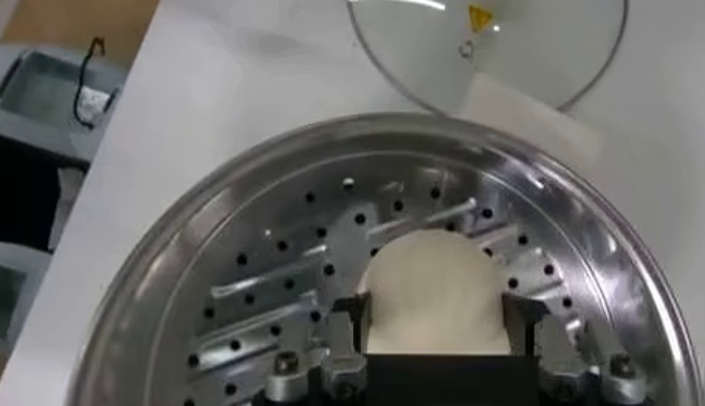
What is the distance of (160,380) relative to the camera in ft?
0.987

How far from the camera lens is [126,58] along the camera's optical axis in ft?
4.148

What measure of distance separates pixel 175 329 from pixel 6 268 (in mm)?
871

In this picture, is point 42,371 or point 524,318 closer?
point 524,318

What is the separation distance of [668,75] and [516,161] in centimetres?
33.9

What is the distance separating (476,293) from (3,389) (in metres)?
0.425

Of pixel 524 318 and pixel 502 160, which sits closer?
pixel 524 318

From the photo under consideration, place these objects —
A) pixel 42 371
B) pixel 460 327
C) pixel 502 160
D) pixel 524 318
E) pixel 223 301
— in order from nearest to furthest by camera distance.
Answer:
1. pixel 524 318
2. pixel 460 327
3. pixel 502 160
4. pixel 223 301
5. pixel 42 371

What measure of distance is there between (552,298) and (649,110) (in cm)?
28.7

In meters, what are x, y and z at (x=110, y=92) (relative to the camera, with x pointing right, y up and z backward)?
(-0.471, 0.219, -1.066)

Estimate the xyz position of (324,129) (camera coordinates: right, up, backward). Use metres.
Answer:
(-0.013, 0.036, -0.254)

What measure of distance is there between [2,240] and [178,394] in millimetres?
788

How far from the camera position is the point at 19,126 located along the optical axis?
1013 millimetres

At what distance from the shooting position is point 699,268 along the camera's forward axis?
458mm

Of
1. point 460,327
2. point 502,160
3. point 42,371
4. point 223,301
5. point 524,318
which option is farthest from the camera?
point 42,371

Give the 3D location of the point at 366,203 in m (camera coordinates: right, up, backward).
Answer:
(0.009, 0.000, -0.316)

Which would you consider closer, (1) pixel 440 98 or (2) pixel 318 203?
(2) pixel 318 203

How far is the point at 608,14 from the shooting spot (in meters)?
0.494

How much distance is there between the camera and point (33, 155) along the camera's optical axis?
908 mm

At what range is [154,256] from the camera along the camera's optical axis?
0.247 meters

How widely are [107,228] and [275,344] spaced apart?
0.798 ft

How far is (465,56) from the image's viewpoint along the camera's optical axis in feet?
1.610

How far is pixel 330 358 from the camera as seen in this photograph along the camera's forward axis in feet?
0.518
